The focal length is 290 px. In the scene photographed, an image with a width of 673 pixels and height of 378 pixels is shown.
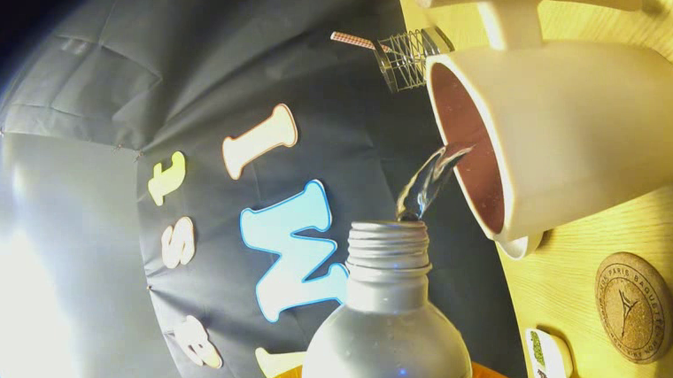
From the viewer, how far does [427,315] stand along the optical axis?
3.35 inches

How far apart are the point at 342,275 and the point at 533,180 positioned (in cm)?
62.1

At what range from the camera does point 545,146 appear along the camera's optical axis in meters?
0.07

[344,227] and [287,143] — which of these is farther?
[287,143]

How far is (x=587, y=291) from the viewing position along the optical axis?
0.16 m

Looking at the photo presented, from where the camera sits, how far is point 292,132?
802mm

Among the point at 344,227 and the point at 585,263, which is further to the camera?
the point at 344,227

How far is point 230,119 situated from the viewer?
933 mm

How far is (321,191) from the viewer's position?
0.72 m

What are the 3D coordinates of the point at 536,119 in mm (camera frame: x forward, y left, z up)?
(66, -53, 26)

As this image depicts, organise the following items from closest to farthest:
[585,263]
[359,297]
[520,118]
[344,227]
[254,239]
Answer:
1. [520,118]
2. [359,297]
3. [585,263]
4. [344,227]
5. [254,239]

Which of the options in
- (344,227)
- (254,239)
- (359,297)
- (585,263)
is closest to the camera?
(359,297)

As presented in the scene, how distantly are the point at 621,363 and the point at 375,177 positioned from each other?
2.008ft

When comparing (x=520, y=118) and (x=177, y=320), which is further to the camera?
(x=177, y=320)

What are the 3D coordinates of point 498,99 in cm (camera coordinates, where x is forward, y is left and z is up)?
(6.9, -4.3, 3.1)

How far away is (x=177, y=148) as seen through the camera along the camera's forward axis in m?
1.04

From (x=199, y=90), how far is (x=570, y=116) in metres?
1.13

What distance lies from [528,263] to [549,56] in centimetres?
32.0

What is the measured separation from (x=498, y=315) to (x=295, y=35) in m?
1.02

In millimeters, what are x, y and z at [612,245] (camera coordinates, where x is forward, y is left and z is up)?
(121, -176, -31)

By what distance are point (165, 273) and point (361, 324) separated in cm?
113.9

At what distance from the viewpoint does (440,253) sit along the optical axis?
1.861ft

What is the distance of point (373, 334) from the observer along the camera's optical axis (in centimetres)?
7.9
